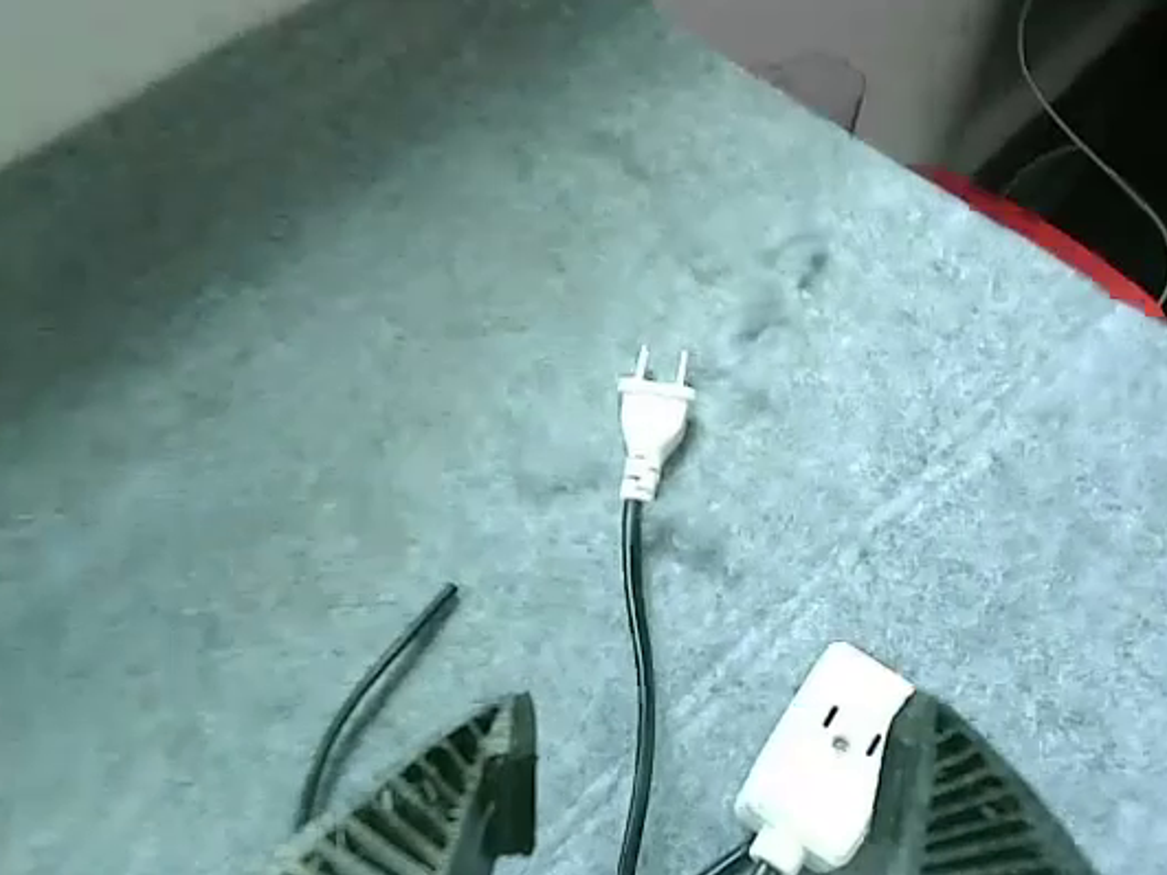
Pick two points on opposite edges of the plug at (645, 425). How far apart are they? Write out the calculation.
Real size ≈ 2.0 cm
Edge pixels: (620, 425), (686, 425)
Size in pixels = 686 - 620 = 66 px
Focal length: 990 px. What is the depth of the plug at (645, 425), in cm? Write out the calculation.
Depth = focal length * real size / size in pixels = 990 * 2.0 / 66 = 30.0 cm
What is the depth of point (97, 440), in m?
0.284
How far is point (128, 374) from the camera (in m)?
0.294
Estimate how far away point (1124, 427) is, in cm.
33.1
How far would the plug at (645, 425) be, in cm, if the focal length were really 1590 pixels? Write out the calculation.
Depth = focal length * real size / size in pixels = 1590 * 2.0 / 66 = 48.2 cm
